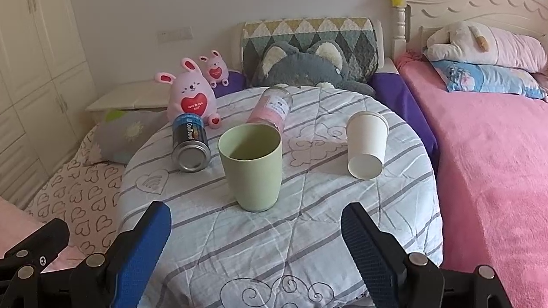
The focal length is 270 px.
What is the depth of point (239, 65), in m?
1.321
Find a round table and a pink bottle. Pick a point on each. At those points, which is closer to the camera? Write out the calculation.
Round table: pixel (286, 278), depth ≈ 26.1 cm
Pink bottle: pixel (273, 108), depth ≈ 47.7 cm
Comparison: 26.1 < 47.7
Closer: round table
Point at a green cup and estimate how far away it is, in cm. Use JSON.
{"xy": [251, 167], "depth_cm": 29.8}
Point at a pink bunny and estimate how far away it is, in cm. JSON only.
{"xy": [193, 95], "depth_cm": 54.7}
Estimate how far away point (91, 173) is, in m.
1.218
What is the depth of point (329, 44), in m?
1.110
